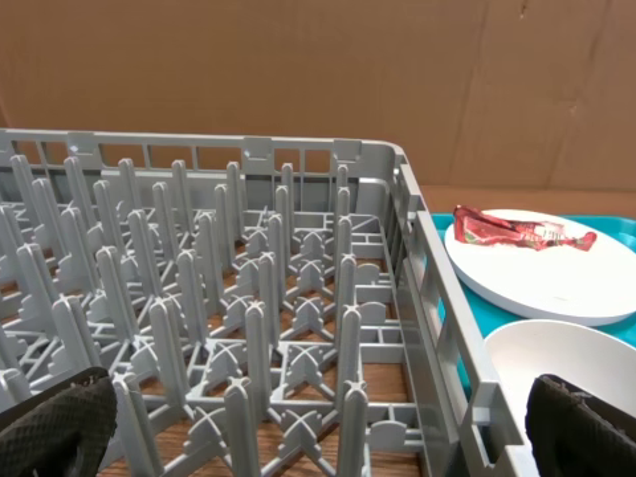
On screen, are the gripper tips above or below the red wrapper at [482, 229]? below
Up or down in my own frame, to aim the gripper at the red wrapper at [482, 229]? down
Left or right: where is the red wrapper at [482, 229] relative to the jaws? right
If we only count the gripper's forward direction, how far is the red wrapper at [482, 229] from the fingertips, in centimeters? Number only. 33.7
